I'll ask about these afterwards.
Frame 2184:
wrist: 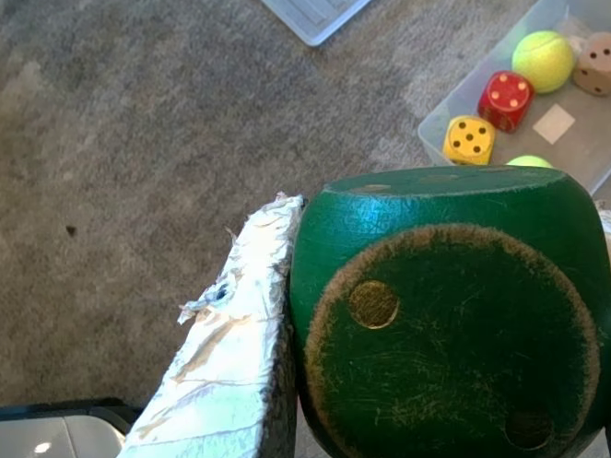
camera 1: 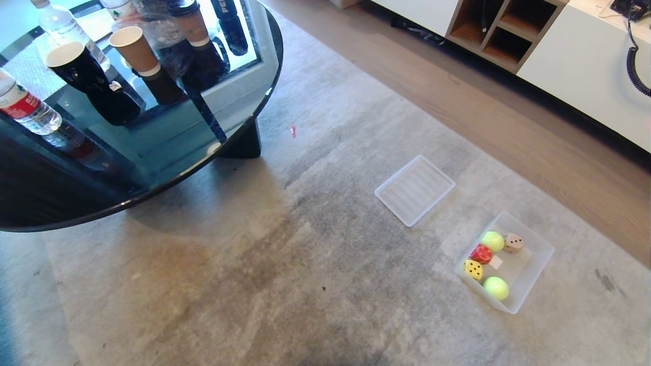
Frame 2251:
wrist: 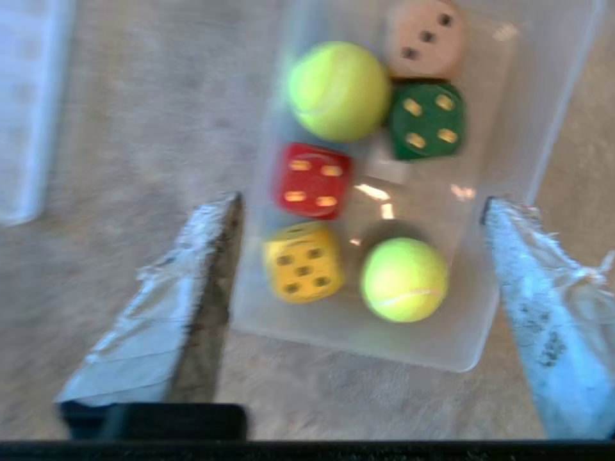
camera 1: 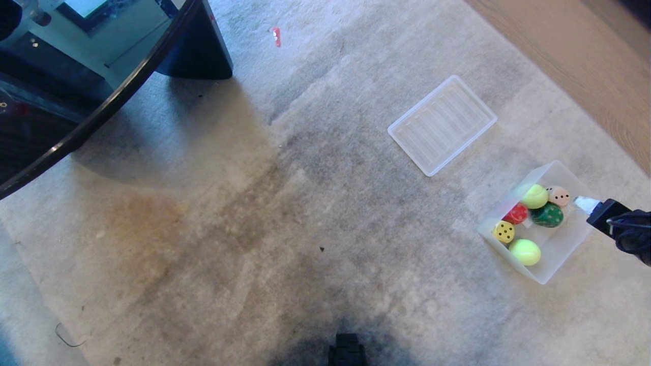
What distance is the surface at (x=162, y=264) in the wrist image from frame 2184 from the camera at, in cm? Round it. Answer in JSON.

{"value_cm": 70}

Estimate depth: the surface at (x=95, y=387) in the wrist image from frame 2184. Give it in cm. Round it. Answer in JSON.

{"value_cm": 68}

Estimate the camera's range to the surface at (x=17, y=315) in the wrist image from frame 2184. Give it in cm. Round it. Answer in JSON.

{"value_cm": 72}

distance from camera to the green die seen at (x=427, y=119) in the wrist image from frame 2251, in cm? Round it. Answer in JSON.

{"value_cm": 28}

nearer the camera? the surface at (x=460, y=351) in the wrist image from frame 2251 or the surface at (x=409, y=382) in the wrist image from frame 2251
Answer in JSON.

{"value": "surface at (x=460, y=351) in the wrist image from frame 2251"}

